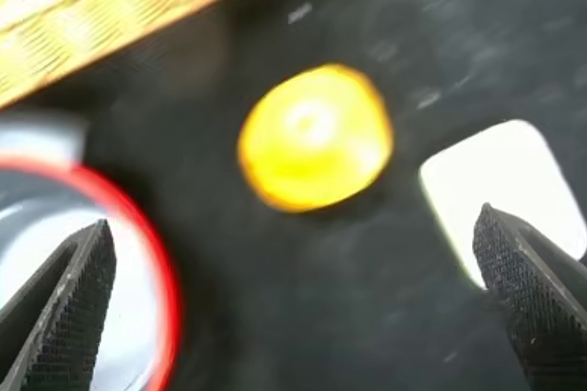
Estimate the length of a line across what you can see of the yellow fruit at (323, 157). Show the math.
True size ≈ 6.5 cm
Edges: (286, 82), (344, 198)
Apparent size = sqrt((344 - 286)^2 + (198 - 82)^2) = 130 px
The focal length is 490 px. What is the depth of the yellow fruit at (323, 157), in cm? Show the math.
Distance = focal length * true size / apparent size = 490 * 6.5 / 130 = 24.5 cm
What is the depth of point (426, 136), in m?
0.28
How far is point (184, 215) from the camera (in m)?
0.28
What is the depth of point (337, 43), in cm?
28.7
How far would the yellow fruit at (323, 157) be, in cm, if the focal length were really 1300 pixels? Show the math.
Distance = focal length * true size / apparent size = 1300 * 6.5 / 130 = 65.0 cm
